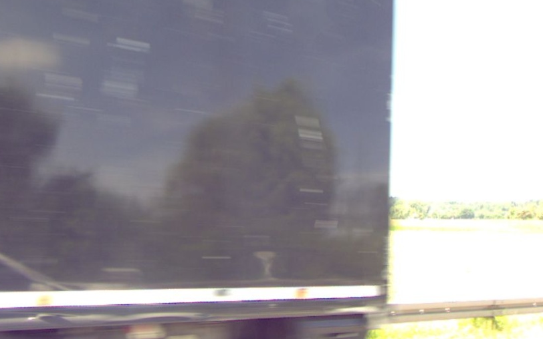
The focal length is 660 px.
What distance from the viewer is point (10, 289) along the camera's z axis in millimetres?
2301

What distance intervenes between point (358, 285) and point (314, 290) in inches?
12.3

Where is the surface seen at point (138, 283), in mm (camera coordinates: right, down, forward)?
(-553, 459, 2658)

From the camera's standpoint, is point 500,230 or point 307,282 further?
point 500,230

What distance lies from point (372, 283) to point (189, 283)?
1.19 m

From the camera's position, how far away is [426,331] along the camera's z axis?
4225mm

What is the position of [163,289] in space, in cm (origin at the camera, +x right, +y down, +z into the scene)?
(-46, 49, 274)

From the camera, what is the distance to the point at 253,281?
3.07 metres

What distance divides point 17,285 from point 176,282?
0.71m

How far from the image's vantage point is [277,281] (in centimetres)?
316

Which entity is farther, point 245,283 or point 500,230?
point 500,230

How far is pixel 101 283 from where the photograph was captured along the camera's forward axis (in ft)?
8.41

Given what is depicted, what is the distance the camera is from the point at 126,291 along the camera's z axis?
8.61ft

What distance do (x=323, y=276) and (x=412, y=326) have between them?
1.60m

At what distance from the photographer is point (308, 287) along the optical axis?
3304 mm

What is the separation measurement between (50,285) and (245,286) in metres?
0.97

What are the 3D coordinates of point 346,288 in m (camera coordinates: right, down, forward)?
(0.38, 0.60, 3.48)

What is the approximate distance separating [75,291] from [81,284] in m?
0.04

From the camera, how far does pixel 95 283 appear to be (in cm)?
255

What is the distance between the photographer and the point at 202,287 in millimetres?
2879

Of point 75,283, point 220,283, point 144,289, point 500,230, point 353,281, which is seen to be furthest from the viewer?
point 500,230

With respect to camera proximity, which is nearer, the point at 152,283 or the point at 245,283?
the point at 152,283

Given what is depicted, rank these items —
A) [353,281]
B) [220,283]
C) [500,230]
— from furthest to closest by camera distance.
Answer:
[500,230] → [353,281] → [220,283]
